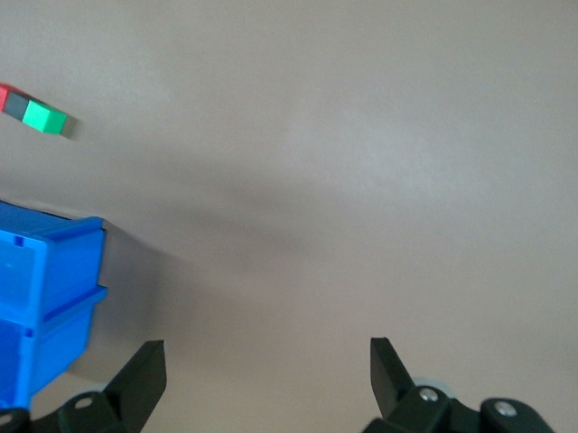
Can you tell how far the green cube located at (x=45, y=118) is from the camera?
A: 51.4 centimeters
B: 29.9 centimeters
A
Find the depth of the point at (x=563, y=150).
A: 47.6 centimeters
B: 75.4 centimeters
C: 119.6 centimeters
A
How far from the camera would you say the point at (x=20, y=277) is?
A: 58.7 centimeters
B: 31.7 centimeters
A
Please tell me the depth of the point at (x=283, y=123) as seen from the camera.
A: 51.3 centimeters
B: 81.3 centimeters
A
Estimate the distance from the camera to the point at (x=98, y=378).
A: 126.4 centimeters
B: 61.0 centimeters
B
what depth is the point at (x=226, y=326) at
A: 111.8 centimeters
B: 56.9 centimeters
B
